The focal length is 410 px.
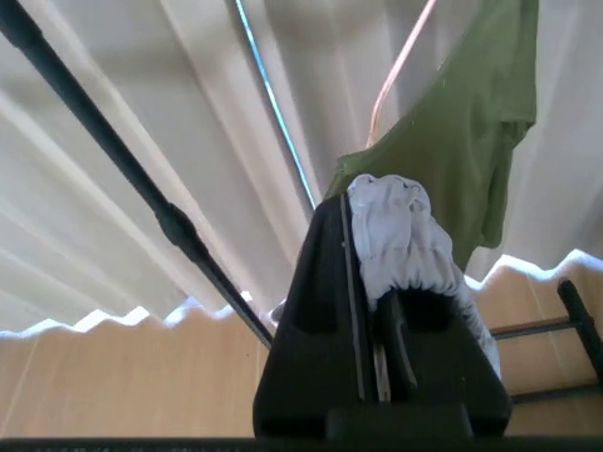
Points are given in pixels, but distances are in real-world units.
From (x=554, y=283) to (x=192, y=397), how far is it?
3.536 ft

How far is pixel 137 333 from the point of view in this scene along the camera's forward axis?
1.352m

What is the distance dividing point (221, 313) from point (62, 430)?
577 millimetres

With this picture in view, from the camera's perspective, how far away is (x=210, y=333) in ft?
4.215

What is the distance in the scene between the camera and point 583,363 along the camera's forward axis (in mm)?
988

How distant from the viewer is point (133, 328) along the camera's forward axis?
1364 mm

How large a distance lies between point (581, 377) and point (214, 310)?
104.4cm

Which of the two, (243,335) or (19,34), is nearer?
(19,34)

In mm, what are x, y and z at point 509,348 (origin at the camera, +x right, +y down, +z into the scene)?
(558, 328, 1055)

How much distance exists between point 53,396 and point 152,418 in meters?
0.368

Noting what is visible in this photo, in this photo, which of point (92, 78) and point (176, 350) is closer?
point (92, 78)

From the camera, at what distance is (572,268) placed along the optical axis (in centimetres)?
111.6

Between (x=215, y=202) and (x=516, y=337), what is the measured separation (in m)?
0.862

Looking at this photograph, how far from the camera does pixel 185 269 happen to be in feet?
3.677

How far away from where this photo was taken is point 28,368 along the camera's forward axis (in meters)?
1.387

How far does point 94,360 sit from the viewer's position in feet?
4.386

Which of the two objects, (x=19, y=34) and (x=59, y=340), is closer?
(x=19, y=34)

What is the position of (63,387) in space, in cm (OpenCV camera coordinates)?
(-74.3, 50.6, 131.6)

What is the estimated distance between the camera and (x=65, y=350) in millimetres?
1386

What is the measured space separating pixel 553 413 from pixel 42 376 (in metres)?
1.506

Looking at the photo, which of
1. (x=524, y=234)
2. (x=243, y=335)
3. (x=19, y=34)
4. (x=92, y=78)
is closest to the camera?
(x=19, y=34)

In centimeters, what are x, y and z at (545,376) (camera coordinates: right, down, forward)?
(62.5, 38.4, 99.9)

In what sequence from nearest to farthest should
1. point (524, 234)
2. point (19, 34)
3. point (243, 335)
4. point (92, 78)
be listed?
point (19, 34)
point (92, 78)
point (524, 234)
point (243, 335)
